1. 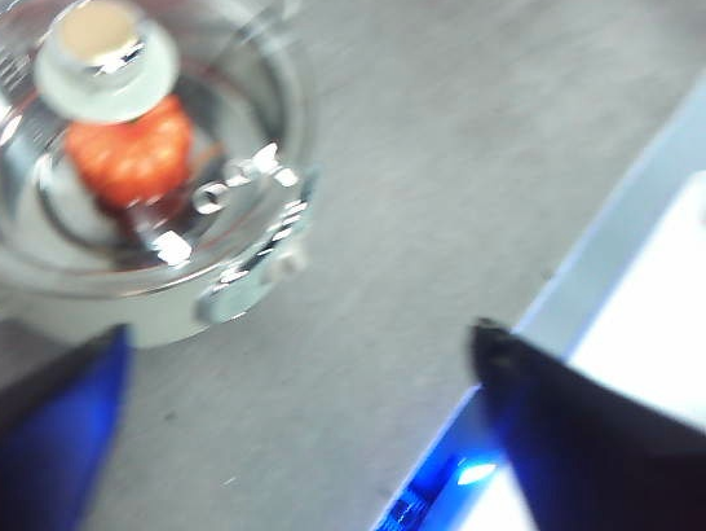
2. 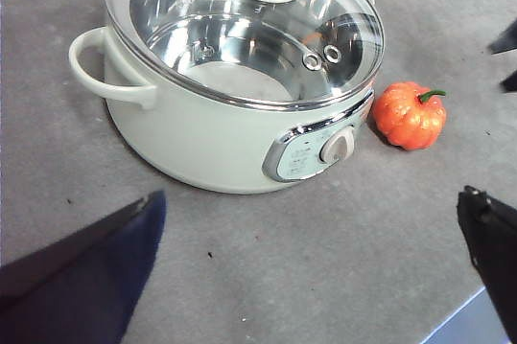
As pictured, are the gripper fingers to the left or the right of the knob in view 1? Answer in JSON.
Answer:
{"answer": "right"}
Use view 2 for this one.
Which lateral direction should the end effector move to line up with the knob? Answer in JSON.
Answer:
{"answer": "right"}
